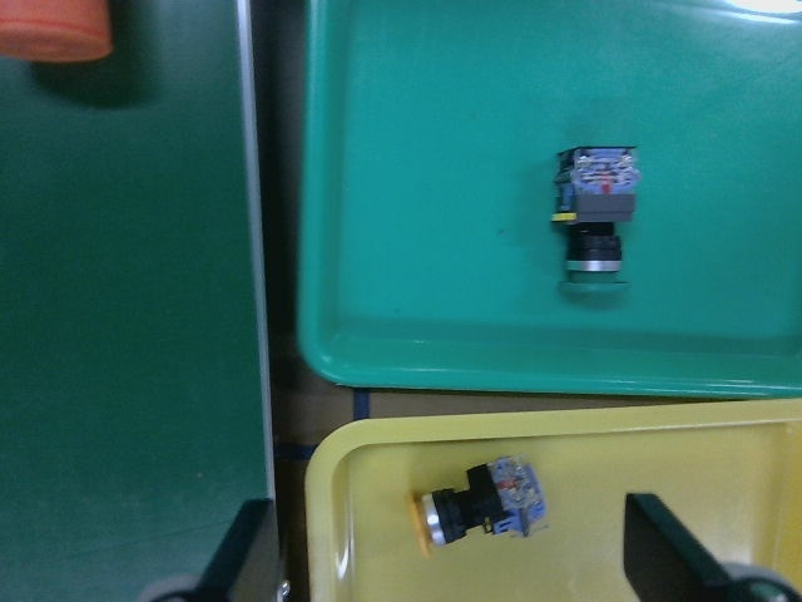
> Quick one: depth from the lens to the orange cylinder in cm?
21.0 cm
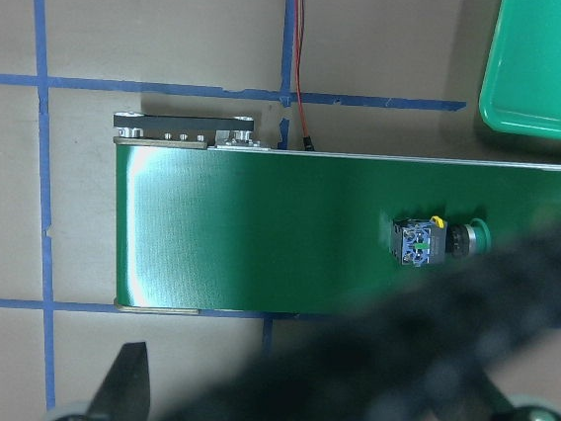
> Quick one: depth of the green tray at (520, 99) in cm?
46.7 cm
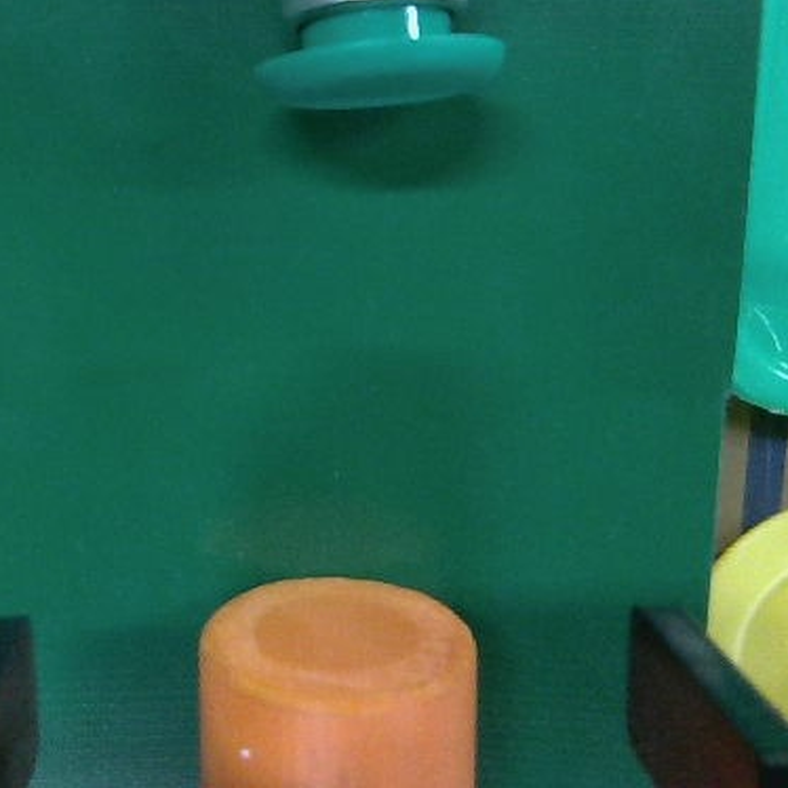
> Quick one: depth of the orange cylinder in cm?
14.3 cm
